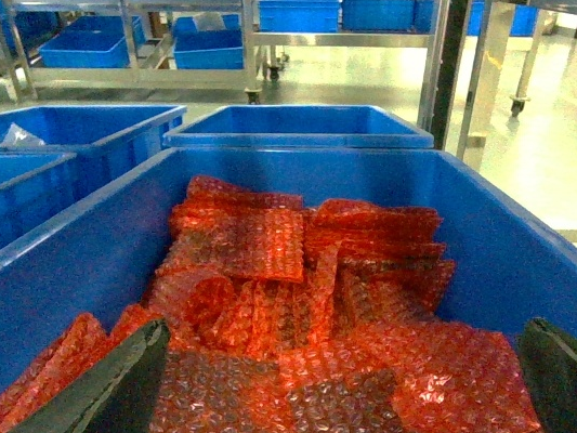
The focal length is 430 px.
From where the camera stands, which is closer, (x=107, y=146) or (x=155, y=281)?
(x=155, y=281)

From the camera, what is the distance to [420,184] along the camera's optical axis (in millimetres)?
556

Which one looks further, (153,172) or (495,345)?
(153,172)

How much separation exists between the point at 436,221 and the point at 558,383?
40.3 centimetres

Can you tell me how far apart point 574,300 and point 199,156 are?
1.429ft

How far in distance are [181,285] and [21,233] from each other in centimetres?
20.1

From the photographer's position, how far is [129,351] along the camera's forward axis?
0.083 m

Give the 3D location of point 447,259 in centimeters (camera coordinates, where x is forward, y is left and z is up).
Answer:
(46.0, -17.2, -4.6)

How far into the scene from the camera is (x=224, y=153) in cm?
55.3

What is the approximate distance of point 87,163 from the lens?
1.855 feet

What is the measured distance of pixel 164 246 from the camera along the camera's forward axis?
1.597 ft

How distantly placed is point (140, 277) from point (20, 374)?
0.561 feet

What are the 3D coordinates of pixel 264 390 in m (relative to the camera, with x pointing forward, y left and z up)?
(0.261, 0.015, -0.107)

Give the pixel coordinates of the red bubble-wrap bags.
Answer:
[315,376]

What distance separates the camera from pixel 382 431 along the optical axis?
0.736 ft

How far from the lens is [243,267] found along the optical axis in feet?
1.330

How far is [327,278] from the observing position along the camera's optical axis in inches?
15.22

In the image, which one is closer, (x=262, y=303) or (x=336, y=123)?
(x=262, y=303)
